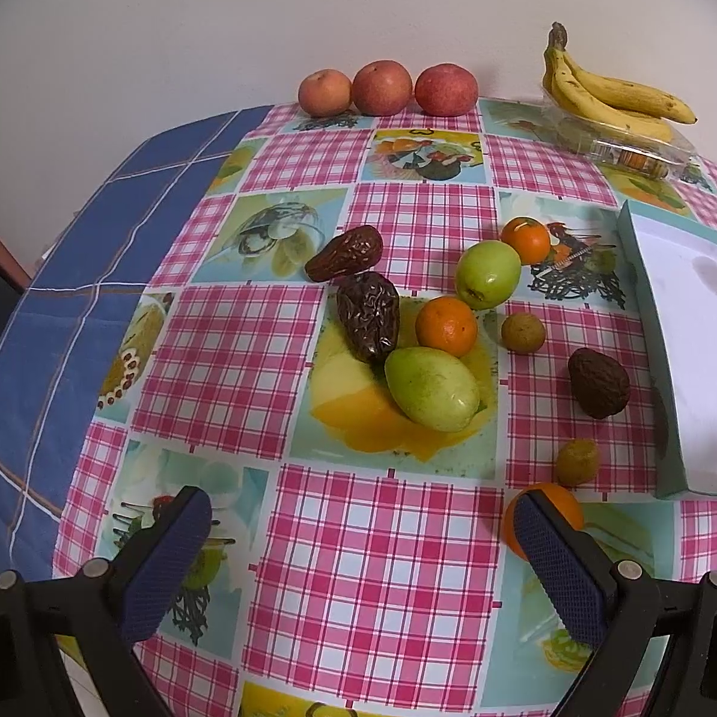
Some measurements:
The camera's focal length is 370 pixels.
gripper aperture needed for the green fruit at [431, 385]? 37 millimetres
Give the depth of the tangerine at [444, 320] relative to the camera. 191 millimetres
teleop here, will the wrinkled dark date at [368, 299] fit between the pads at 20 millimetres open? no
Length of the wrinkled dark date at [368, 299] (longest side)? 53 millimetres
